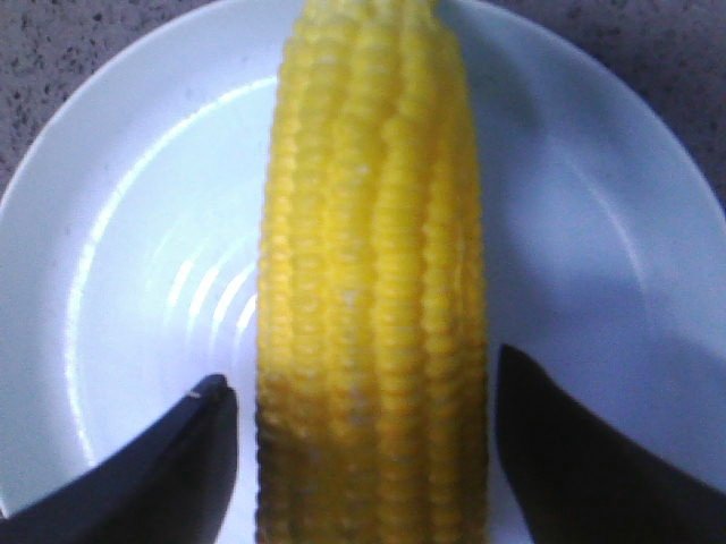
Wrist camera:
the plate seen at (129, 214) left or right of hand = left
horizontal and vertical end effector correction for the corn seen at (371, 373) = 0.0 inches left, 0.8 inches up
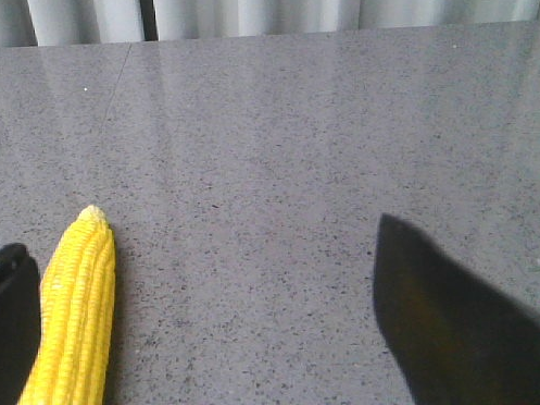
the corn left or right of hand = left
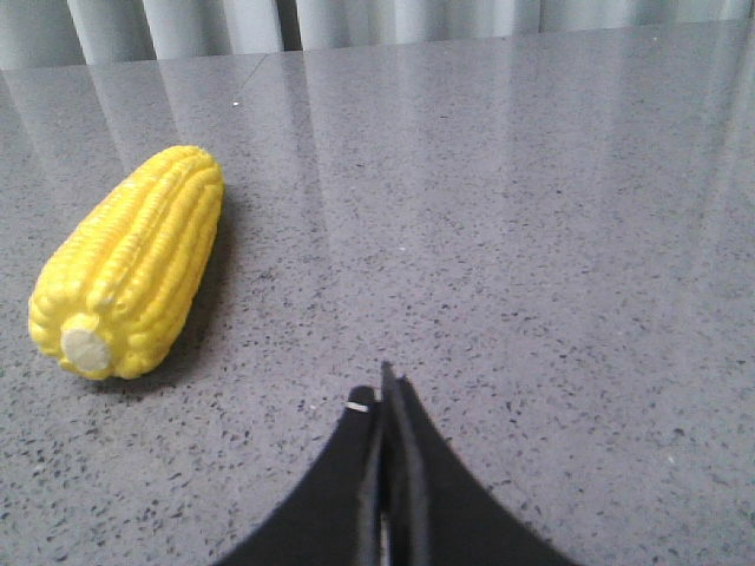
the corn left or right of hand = left
